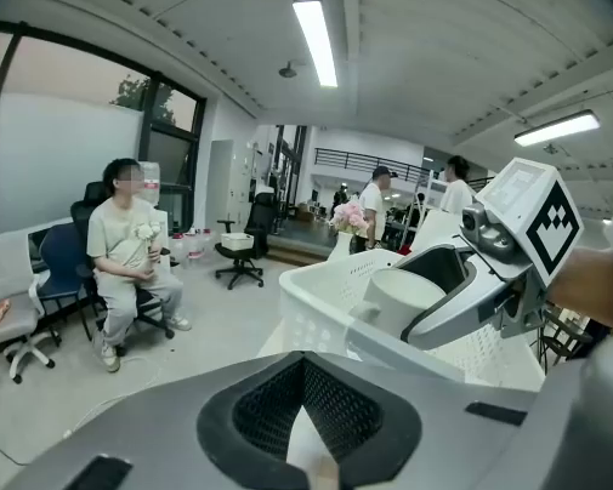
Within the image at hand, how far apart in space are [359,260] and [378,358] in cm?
24.4

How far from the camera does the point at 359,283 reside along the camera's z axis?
36.2 centimetres

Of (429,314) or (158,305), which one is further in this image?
(158,305)

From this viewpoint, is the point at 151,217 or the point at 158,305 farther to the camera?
the point at 158,305

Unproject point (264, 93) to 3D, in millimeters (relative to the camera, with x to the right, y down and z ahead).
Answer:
(-713, -2681, 2740)

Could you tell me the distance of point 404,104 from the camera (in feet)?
7.647

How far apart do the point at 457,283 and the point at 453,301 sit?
0.247ft

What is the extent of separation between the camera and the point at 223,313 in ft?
5.092

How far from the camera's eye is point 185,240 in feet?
6.845

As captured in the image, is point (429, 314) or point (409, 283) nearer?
point (429, 314)

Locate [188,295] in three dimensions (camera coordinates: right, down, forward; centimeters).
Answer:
(-123.4, 51.1, 166.8)

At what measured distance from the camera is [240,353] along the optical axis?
1.166 m

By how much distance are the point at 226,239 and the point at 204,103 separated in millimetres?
2349

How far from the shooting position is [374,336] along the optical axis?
0.350 ft

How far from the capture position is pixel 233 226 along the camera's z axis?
108.70 inches

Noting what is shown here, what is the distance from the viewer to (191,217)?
269.4 cm

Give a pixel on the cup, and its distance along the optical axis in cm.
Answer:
(403, 298), 14.0 cm

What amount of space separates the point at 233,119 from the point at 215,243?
2174 millimetres
